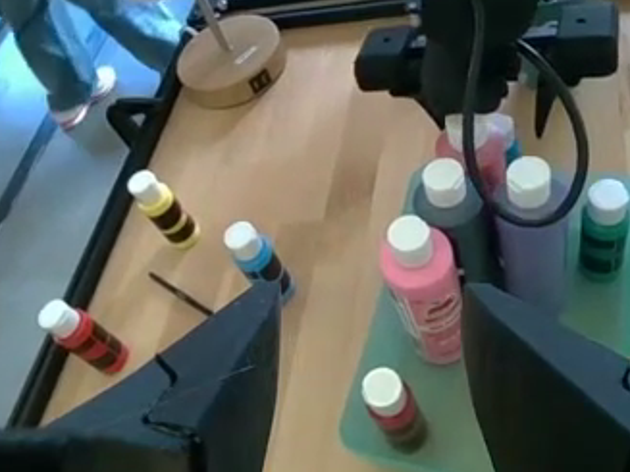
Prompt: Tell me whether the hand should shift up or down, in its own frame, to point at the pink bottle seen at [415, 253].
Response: down

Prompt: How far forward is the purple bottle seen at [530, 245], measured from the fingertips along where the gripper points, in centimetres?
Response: about 28.7 centimetres

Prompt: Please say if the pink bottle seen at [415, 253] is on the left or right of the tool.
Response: right

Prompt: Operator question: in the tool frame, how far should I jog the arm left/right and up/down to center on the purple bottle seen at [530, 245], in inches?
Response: right 5.3 inches; down 4.5 inches

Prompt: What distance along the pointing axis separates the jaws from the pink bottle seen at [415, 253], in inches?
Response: about 10.4 inches

